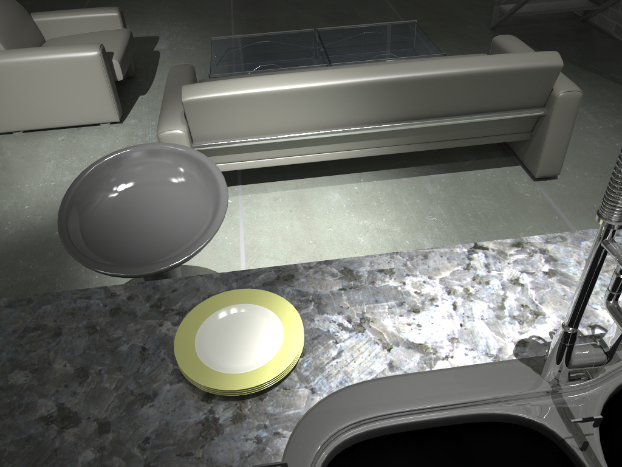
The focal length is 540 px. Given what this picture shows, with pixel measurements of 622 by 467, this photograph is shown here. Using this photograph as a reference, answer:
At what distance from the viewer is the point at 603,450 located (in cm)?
79

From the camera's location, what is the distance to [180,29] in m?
5.23

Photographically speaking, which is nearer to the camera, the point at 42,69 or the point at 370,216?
the point at 370,216

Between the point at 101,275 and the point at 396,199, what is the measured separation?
5.05 feet

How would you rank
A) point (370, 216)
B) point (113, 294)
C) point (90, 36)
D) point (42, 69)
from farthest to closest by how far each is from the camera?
point (90, 36), point (42, 69), point (370, 216), point (113, 294)

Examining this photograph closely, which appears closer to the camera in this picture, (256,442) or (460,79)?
(256,442)

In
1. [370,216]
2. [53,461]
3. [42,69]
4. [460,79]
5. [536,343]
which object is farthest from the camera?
[42,69]

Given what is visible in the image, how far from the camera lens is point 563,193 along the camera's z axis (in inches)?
113

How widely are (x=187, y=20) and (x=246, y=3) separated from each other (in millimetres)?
728

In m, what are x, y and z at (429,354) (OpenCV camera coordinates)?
(0.20, 0.20, 0.89)

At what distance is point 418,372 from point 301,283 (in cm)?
29

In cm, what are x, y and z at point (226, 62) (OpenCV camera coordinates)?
(-60, -121, 383)

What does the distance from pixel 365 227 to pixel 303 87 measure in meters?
0.76

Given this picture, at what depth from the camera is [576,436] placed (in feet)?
2.57

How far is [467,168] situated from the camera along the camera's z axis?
311 cm

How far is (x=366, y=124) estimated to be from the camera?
2.68m

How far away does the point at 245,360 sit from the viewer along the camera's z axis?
88 cm

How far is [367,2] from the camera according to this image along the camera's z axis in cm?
566

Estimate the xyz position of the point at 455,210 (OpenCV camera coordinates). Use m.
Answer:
(0.75, -0.12, 2.80)

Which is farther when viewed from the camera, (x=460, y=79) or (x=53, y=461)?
(x=460, y=79)

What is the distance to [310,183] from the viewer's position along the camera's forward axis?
3.06 meters

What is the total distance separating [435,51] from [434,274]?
10.4 feet

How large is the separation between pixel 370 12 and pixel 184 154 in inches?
173
